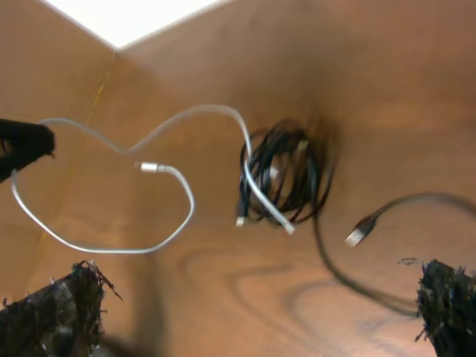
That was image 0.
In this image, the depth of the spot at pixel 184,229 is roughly 55.1 centimeters.
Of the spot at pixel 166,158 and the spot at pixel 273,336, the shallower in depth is the spot at pixel 273,336.
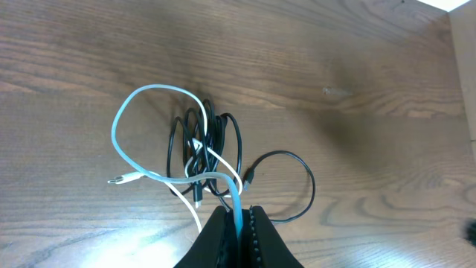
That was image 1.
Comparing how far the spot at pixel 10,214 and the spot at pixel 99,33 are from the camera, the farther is the spot at pixel 99,33.
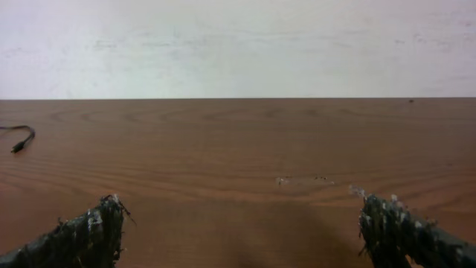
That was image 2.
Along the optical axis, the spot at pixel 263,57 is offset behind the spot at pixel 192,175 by 18.8 centimeters.
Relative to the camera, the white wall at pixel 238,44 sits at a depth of 55.8 centimeters.
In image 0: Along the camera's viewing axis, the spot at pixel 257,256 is 43.7 centimeters out.
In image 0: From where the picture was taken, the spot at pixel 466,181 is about 30.1 centimeters away.
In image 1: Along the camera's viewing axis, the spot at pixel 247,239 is 8.1 centimeters out.
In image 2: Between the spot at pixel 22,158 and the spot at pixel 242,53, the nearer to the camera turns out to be the spot at pixel 22,158.
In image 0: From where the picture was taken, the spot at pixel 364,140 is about 38.5 centimeters away.
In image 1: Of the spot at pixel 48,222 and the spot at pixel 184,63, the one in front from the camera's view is the spot at pixel 48,222.
